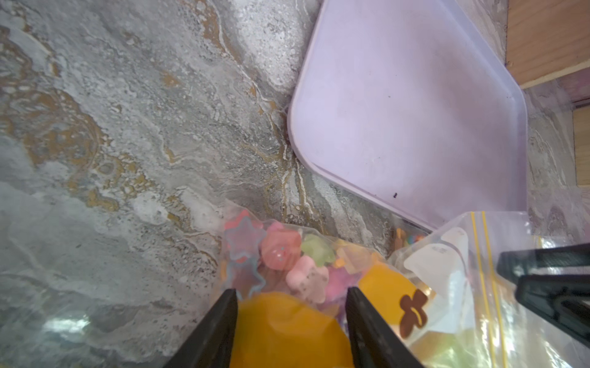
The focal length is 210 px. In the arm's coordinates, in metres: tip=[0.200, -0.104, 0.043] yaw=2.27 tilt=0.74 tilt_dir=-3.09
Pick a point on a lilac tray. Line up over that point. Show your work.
Lilac tray: pixel (406, 123)
Going straight down, the gripper lands at: (264, 274)
Offset right in the picture: about 0.144 m
Offset up in the picture: about 0.113 m
Picture right, in the arm's axes = (cos(yaw), sin(yaw)) = (cos(2.27), sin(2.27)) = (-0.644, 0.765)
Picture up, in the arm's axes = (-sin(yaw), cos(yaw)) = (-0.765, -0.644)
Move = offset right * picture right + offset up * picture up = 0.144 * (-0.644, 0.765) + 0.113 * (-0.765, -0.644) = (-0.179, 0.037) m
Target = tip + move = (0.200, -0.104) + (-0.179, 0.037) = (0.021, -0.067) m
Distance to move = sqrt((-0.179)^2 + 0.037^2) = 0.183 m
Lined up already (within 0.02 m)? 0.183 >= 0.02, so no
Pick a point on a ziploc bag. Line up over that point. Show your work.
Ziploc bag: pixel (459, 249)
Going straight down, the gripper lands at: (264, 274)
Offset right in the picture: about 0.111 m
Offset up in the picture: about 0.012 m
Picture right, in the arm's axes = (cos(yaw), sin(yaw)) = (cos(2.27), sin(2.27)) = (-0.644, 0.765)
Picture up, in the arm's axes = (-sin(yaw), cos(yaw)) = (-0.765, -0.644)
Move = offset right * picture right + offset up * picture up = 0.111 * (-0.644, 0.765) + 0.012 * (-0.765, -0.644) = (-0.081, 0.077) m
Target = tip + move = (0.200, -0.104) + (-0.081, 0.077) = (0.119, -0.027) m
Distance to move = sqrt((-0.081)^2 + 0.077^2) = 0.112 m
Lined up already (within 0.02 m)? 0.112 >= 0.02, so no
